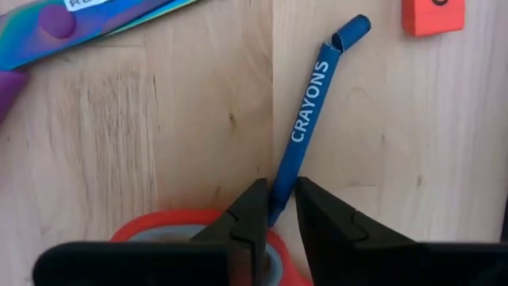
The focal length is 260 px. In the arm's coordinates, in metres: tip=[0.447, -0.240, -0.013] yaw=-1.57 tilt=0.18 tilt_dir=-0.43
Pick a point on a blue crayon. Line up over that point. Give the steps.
Blue crayon: at (305, 111)
Spot straight below the gripper: (279, 188)
Offset right in the picture ≈ 0.006 m
Offset up in the picture ≈ 0.034 m
Picture right, in the arm's axes = (cos(yaw), sin(yaw)) = (cos(-1.57), sin(-1.57)) = (0.001, -1.000)
Picture up, in the arm's axes = (-sin(yaw), cos(yaw)) = (1.000, 0.001)
Move = offset right × picture right + offset up × picture up = 0.006 × (0.001, -1.000) + 0.034 × (1.000, 0.001) = (0.034, -0.006) m
Goal = tip + move = (0.447, -0.240) + (0.034, -0.006) = (0.481, -0.246) m
Distance to move = √(0.034² + (-0.006)²) = 0.035 m
Lined up already (within 0.02 m)? 0.035 ≥ 0.02, so no
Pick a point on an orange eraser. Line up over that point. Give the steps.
Orange eraser: at (432, 14)
Spot straight below the gripper: (279, 188)
Offset right in the picture ≈ 0.048 m
Offset up in the picture ≈ 0.066 m
Picture right, in the arm's axes = (cos(yaw), sin(yaw)) = (cos(-1.57), sin(-1.57)) = (0.001, -1.000)
Picture up, in the arm's axes = (-sin(yaw), cos(yaw)) = (1.000, 0.001)
Move = offset right × picture right + offset up × picture up = 0.048 × (0.001, -1.000) + 0.066 × (1.000, 0.001) = (0.066, -0.048) m
Goal = tip + move = (0.447, -0.240) + (0.066, -0.048) = (0.513, -0.288) m
Distance to move = √(0.066² + (-0.048)²) = 0.082 m
Lined up already (within 0.02 m)? 0.082 ≥ 0.02, so no
